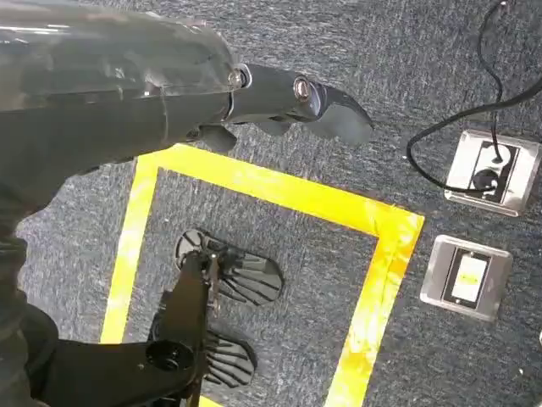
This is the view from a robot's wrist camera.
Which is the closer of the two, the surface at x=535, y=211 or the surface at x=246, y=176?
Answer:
The surface at x=535, y=211 is nearer.
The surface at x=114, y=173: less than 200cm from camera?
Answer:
Yes.
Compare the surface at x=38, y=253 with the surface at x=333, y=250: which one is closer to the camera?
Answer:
The surface at x=333, y=250 is nearer.
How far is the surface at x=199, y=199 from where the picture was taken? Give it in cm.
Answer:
Its depth is about 76.3cm.
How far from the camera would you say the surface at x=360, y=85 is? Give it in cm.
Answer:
I'd say 62.8cm.
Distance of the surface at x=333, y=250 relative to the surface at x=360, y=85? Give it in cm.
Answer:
It's about 29.7cm.
